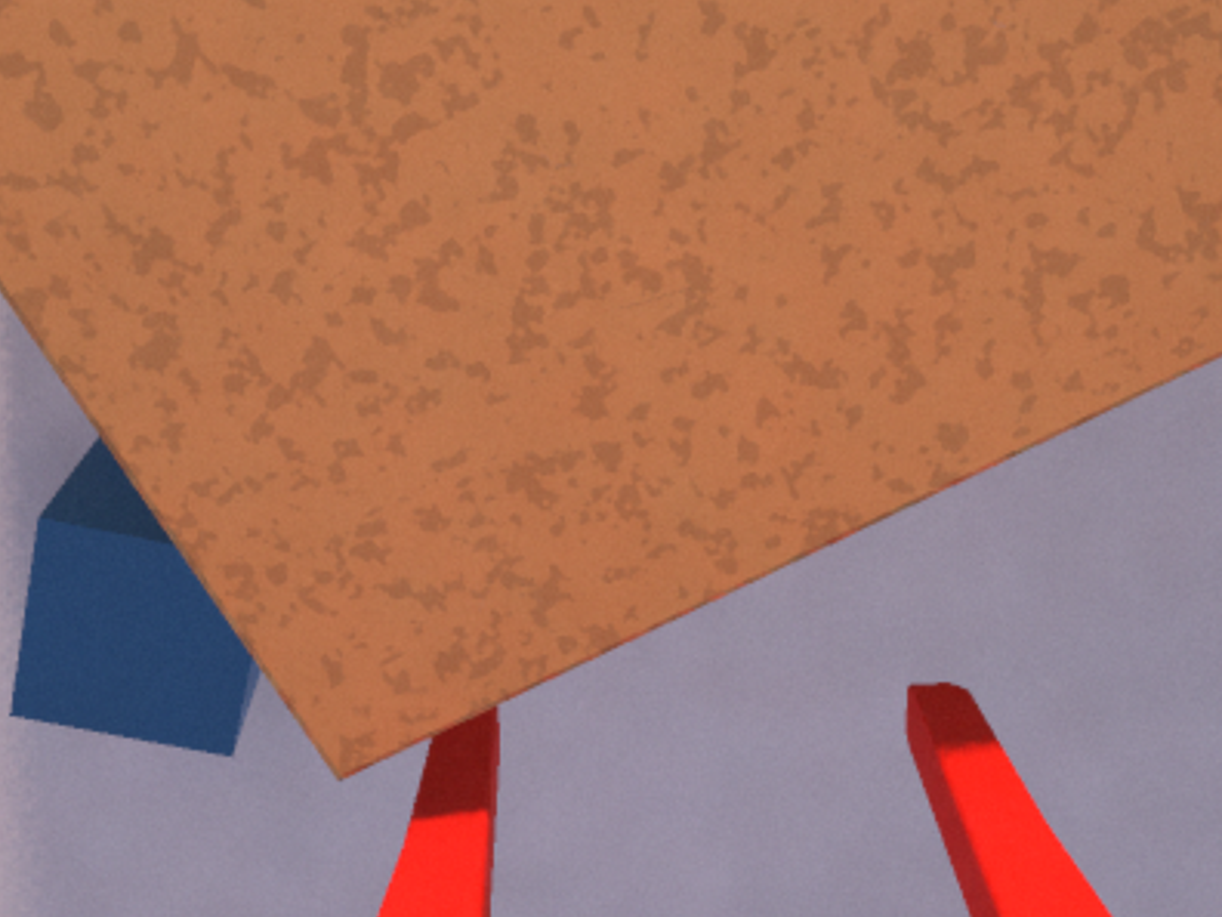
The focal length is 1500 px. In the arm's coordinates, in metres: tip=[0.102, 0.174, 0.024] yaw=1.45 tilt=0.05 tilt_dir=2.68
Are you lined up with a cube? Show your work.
Cube: at (124, 625)
Spot straight below the gripper: (649, 441)
Error right in the image ≈ -0.058 m
Error up in the image ≈ -0.009 m
Image right, in the arm's axes = (cos(yaw), sin(yaw)) = (cos(1.45), sin(1.45)) = (0.121, 0.993)
Image up, in the arm's axes = (-sin(yaw), cos(yaw)) = (-0.993, 0.121)
Move = error right × image right + error up × image up = -0.058 × (0.121, 0.993) + (-0.009) × (-0.993, 0.121) = (0.002, -0.059) m
New position = tip + move = (0.102, 0.174) + (0.002, -0.059) = (0.104, 0.115) m
Distance to move = √(0.002² + (-0.059)²) = 0.059 m
Lined up (within 0.02 m)? 0.059 ≥ 0.02, so no
